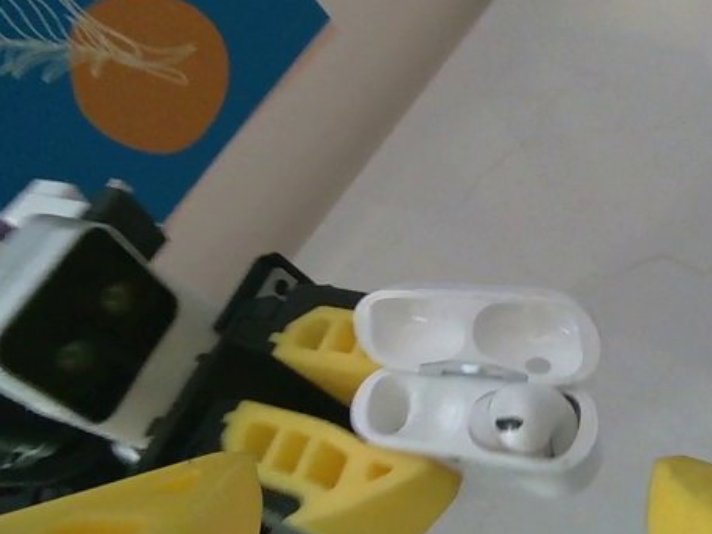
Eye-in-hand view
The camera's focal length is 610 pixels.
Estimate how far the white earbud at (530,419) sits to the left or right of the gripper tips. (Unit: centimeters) right by 1.7
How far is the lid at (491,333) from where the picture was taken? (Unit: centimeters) 14.5
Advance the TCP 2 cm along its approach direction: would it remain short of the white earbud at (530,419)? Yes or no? Yes
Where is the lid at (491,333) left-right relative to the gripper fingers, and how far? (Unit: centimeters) right by 0.9
